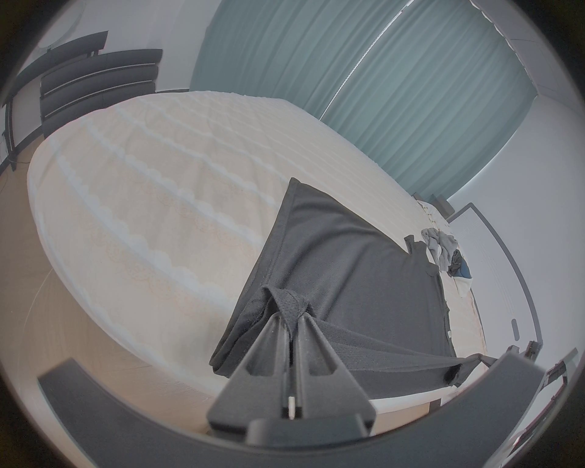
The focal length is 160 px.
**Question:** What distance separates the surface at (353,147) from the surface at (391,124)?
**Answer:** approximately 60.6cm

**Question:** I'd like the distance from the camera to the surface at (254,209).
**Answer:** approximately 20.8cm

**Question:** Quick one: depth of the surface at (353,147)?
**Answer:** approximately 105.6cm

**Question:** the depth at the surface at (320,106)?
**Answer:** approximately 122.2cm

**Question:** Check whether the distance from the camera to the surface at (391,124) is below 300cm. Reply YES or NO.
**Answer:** YES

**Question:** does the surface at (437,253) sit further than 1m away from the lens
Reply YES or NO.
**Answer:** NO

